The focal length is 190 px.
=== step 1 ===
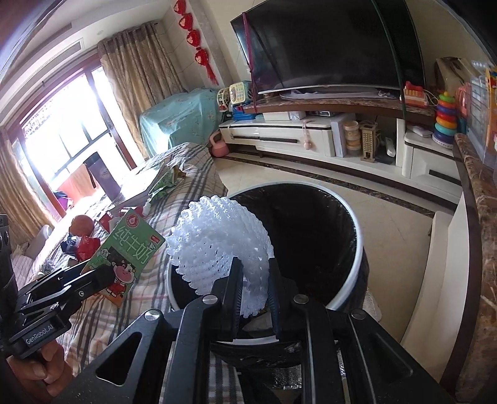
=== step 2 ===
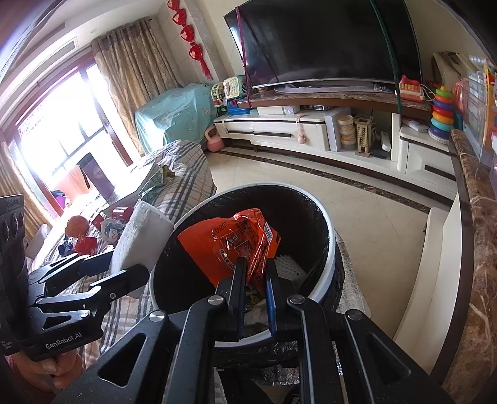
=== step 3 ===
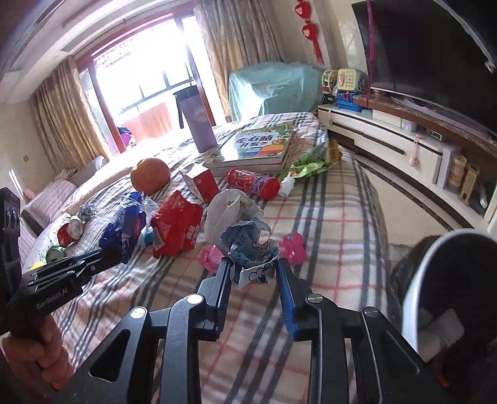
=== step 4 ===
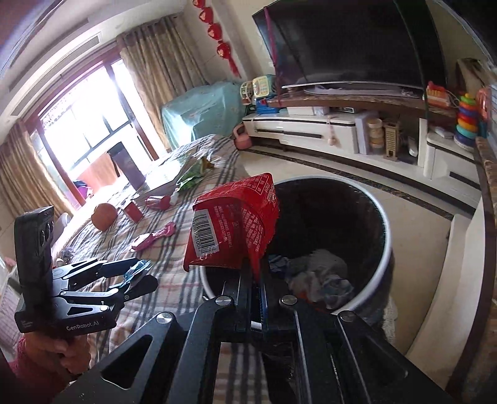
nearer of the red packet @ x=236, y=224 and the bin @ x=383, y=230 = red packet
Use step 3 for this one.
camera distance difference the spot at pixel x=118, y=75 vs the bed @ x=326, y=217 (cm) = 203
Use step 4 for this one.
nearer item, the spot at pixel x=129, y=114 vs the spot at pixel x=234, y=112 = spot at pixel x=234, y=112
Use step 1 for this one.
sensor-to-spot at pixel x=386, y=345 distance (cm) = 4
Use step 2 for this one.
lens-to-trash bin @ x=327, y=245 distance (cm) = 15
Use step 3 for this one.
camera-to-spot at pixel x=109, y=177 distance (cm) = 127
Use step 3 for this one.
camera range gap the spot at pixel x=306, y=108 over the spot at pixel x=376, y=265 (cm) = 133
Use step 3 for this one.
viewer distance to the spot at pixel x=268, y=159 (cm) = 31
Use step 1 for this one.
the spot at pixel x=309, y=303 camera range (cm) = 8
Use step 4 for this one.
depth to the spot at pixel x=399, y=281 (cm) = 49
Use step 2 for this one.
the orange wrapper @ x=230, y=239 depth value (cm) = 13
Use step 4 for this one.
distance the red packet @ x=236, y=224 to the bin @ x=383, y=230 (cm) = 13
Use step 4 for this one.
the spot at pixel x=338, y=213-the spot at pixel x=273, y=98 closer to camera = spot at pixel x=338, y=213
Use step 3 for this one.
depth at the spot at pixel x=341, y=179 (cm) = 25
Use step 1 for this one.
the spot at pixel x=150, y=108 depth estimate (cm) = 193
